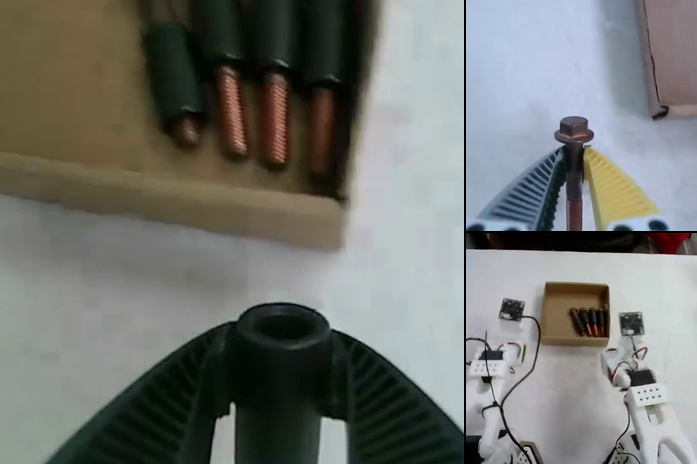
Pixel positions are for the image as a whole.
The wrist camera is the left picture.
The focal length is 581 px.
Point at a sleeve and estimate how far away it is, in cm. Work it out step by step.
Pixel: (280, 392)
Edges: (232, 387), (323, 405)
Size in pixels = √((323 - 232)² + (405 - 387)²) = 93 px
Real size ≈ 1.9 cm
Distance = focal length × real size / size in pixels = 581 × 1.9 / 93 = 11.9 cm
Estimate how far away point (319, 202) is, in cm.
15.5
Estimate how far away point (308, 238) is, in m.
0.182
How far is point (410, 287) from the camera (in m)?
0.189
